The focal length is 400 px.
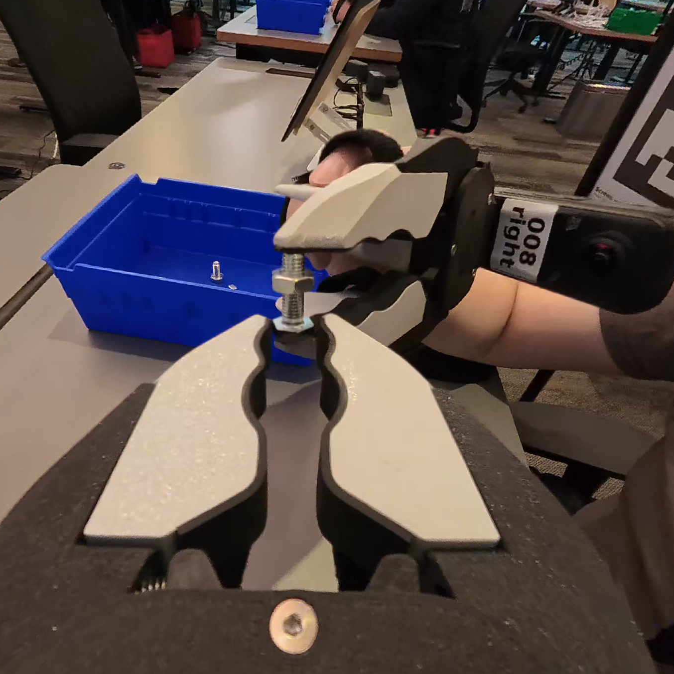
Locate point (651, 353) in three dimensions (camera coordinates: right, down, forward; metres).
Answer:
(0.260, 0.014, 0.365)

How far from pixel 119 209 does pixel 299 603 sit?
1.813 feet

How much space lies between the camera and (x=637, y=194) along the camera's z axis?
2.322ft

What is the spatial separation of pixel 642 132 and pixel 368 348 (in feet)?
2.622

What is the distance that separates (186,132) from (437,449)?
115.7cm

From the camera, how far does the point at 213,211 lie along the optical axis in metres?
0.537

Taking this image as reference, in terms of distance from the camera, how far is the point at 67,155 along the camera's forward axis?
106.8 centimetres

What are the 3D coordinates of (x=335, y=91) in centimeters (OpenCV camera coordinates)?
(-1.7, -87.6, 145.3)

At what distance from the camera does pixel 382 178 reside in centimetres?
14.7

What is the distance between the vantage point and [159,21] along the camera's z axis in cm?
395.6

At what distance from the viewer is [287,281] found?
128 millimetres

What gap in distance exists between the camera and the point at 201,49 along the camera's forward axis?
4714mm

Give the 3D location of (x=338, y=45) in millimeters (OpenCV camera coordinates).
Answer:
(-3, -475, 666)

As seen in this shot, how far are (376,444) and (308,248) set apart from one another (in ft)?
0.243

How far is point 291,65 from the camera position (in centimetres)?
167.8

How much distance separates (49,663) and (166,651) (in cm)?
1.3

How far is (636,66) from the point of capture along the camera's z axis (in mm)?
4471

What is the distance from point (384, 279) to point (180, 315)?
285mm
